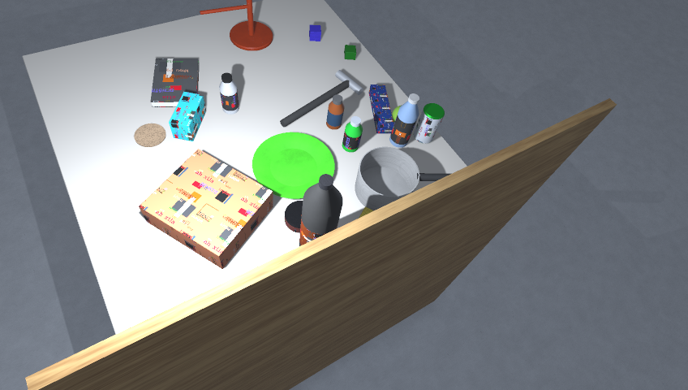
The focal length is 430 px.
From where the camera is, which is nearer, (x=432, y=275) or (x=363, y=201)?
(x=363, y=201)

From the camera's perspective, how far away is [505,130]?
2545 mm

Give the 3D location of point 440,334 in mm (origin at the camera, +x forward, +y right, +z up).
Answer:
(1840, 416, -597)

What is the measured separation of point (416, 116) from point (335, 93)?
0.32m

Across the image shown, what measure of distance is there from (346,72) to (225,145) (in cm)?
51.3

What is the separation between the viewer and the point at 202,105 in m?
1.29

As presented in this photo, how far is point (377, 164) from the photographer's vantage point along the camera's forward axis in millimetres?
1287

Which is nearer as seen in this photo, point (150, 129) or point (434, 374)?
point (150, 129)

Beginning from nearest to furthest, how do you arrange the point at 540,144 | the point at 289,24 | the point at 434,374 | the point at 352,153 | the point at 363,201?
the point at 540,144, the point at 363,201, the point at 352,153, the point at 289,24, the point at 434,374

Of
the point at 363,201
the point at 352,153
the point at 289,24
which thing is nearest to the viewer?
the point at 363,201

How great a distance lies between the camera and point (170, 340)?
0.58 meters

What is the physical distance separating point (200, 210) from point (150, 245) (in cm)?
16.1

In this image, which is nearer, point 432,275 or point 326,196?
point 326,196

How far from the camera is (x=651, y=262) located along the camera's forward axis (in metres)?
2.17

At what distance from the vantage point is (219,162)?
1.14 meters

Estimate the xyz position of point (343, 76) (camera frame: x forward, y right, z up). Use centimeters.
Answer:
(145.9, -0.1, 40.2)

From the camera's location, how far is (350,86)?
1.45 m

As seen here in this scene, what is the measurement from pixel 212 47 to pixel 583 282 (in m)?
1.95

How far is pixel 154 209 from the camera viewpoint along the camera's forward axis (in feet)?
3.43

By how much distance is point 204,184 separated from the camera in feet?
3.62

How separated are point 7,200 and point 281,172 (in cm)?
148.4

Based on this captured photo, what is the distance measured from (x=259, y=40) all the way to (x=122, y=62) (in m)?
0.45

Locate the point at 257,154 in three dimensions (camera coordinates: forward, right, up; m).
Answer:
(1.249, -0.252, 0.117)
